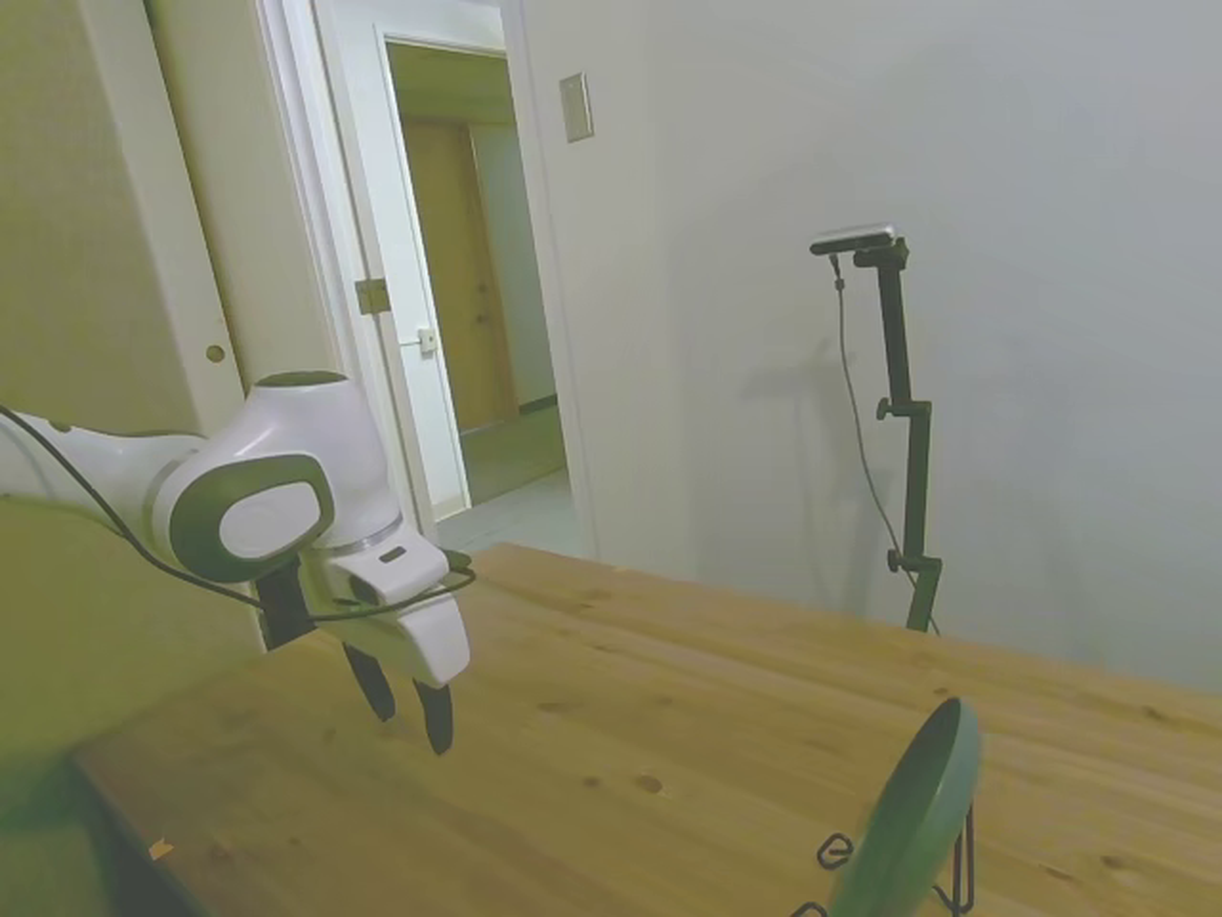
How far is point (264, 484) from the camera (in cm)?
51.7
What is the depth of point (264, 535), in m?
0.523
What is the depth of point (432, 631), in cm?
59.4
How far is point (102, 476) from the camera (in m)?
0.554
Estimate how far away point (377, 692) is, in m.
0.724
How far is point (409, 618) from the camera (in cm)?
58.4
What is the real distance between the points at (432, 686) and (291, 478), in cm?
22.6
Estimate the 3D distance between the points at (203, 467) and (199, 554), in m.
0.060
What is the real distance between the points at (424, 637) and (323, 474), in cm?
14.7
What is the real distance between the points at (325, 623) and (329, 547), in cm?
14.5
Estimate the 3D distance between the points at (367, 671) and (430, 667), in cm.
15.1
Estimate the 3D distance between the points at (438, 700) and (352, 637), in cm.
9.8
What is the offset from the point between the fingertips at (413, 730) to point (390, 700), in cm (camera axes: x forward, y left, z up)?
2.4, 2.9, 2.1
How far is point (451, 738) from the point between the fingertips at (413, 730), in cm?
5.0
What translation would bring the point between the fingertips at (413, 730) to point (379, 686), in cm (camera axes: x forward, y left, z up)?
1.2, 3.6, 3.8
